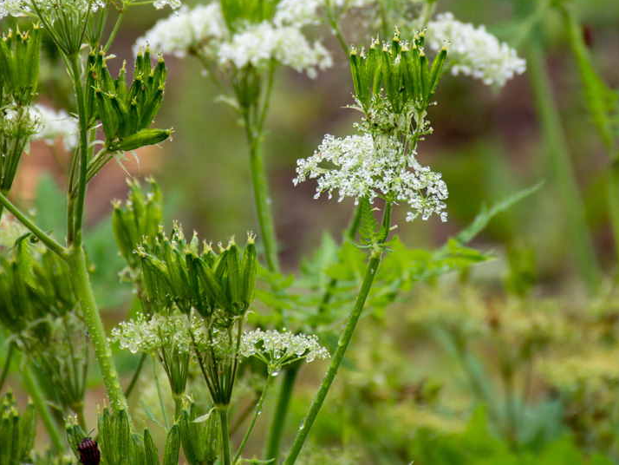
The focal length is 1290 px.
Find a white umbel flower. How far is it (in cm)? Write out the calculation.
Location: (374, 173)
Edges: (300, 160), (448, 194)
Apparent span = sqrt((448 - 300)**2 + (194 - 160)**2) = 152 px
Real span ~ 4.7 cm
Depth = focal length * real span / apparent span = 1290 * 4.7 / 152 = 39.9 cm
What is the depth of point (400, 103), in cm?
39.8
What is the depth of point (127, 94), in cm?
42.0
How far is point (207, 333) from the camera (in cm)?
41.9
